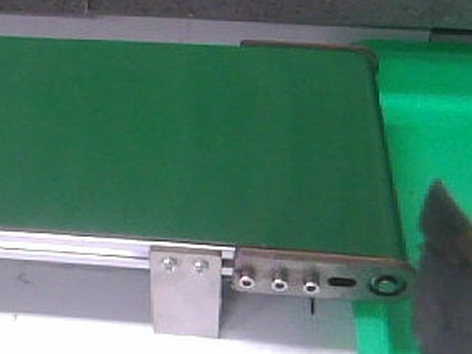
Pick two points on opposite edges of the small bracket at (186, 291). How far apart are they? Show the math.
True size ≈ 3.3 cm
Endpoints: (151, 289), (220, 293)
Size in the image = √((220 - 151)² + (293 - 289)²) = 69 px
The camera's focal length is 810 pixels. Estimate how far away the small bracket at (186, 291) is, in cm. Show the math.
Depth = focal length × true size / size in the image = 810 × 3.3 / 69 = 38.7 cm
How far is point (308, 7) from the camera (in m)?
0.524
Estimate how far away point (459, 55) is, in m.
0.536
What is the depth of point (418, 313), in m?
0.115
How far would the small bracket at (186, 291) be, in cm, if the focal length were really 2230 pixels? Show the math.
Depth = focal length × true size / size in the image = 2230 × 3.3 / 69 = 106.7 cm
